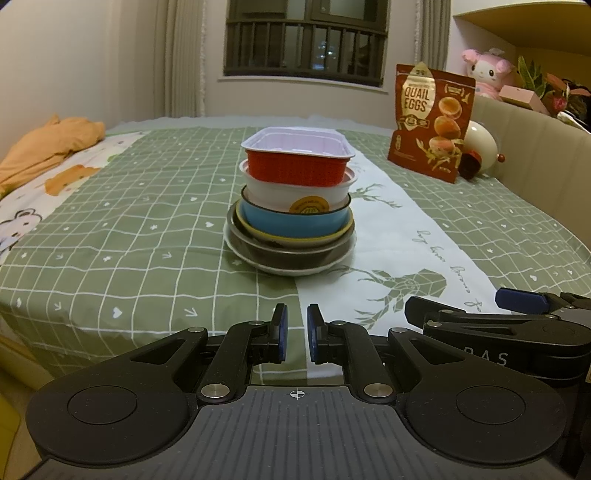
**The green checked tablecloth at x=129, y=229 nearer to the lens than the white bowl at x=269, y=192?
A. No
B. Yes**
A

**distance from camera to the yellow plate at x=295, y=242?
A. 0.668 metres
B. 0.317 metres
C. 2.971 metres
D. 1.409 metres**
B

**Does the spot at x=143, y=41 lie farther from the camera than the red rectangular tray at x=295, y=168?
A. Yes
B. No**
A

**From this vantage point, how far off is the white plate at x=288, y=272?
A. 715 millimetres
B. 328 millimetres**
B

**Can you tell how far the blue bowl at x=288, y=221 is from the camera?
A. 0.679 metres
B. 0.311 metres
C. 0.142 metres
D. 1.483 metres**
B

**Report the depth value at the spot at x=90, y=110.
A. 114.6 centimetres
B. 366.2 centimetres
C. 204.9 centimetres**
A

